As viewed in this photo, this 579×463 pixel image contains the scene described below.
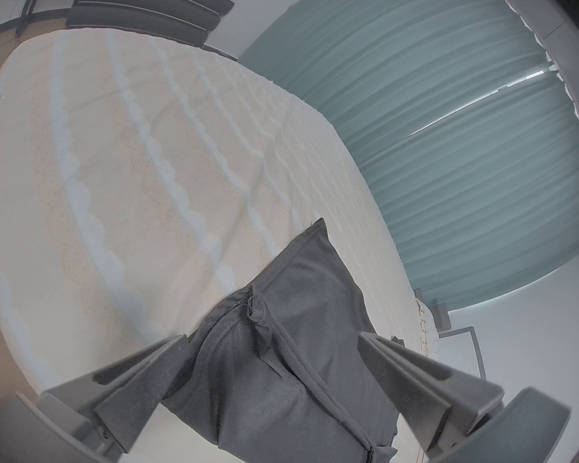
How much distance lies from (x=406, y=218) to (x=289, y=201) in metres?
1.519

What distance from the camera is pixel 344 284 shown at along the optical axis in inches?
12.22

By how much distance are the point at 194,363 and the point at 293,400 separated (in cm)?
10.6

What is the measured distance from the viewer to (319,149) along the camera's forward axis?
58.1cm

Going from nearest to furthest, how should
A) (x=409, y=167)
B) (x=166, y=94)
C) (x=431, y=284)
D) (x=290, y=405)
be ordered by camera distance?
(x=290, y=405) < (x=166, y=94) < (x=409, y=167) < (x=431, y=284)

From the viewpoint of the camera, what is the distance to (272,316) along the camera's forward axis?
0.161 metres

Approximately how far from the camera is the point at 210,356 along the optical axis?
0.108 metres

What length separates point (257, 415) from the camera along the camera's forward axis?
0.107 metres

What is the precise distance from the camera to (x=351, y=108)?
1337 millimetres

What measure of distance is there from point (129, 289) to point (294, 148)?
0.411 metres

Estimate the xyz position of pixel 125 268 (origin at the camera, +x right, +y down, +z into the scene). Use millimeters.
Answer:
(-108, 23, 94)

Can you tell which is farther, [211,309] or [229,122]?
[229,122]

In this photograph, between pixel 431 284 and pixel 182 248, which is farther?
pixel 431 284

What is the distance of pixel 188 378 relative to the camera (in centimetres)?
8.9

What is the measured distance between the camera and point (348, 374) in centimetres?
22.9

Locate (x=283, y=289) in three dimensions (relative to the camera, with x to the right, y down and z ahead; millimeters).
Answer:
(-5, 63, 195)

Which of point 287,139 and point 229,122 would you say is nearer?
point 229,122

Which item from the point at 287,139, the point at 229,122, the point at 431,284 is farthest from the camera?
the point at 431,284

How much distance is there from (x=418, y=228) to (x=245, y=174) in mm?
1654

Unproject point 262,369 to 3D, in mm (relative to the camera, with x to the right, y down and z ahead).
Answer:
(-21, 118, 133)

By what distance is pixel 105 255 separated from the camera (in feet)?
0.281

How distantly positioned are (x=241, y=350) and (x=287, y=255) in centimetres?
12.2

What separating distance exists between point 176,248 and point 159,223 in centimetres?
2.4
